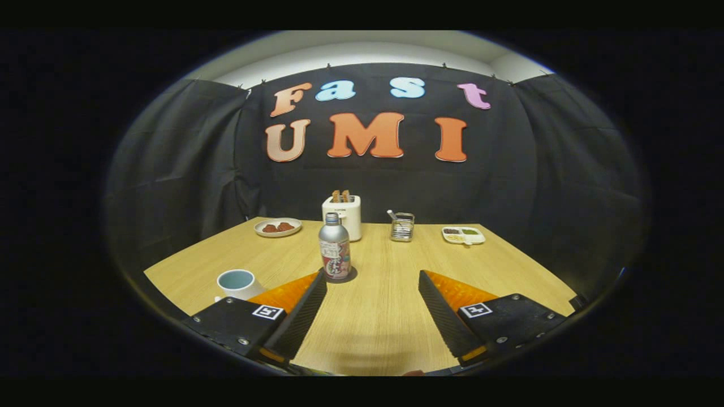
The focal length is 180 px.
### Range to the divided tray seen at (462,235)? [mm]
607 mm

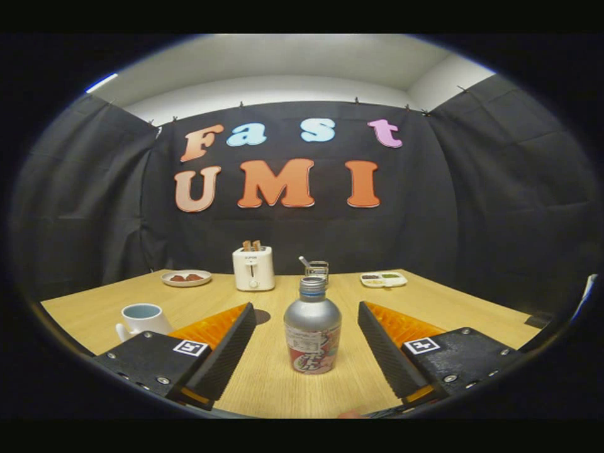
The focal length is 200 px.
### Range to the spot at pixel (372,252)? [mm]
877 mm

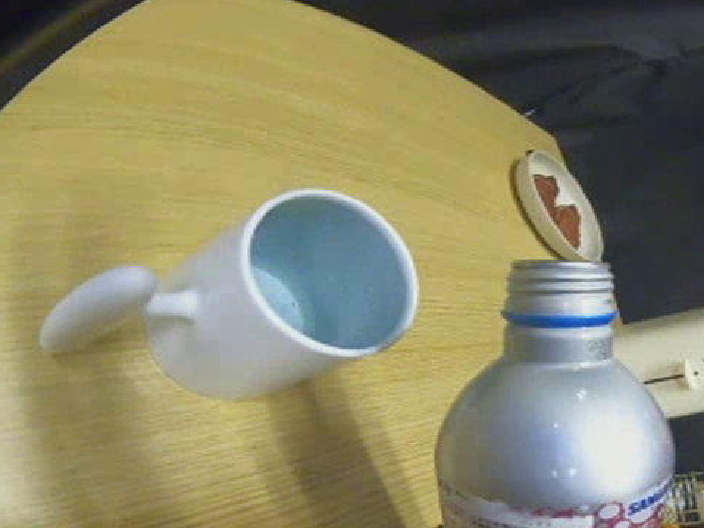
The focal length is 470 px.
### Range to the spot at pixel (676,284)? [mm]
704 mm

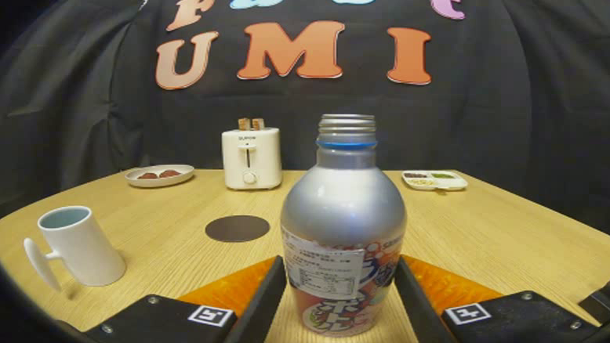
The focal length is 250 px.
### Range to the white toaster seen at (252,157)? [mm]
574 mm

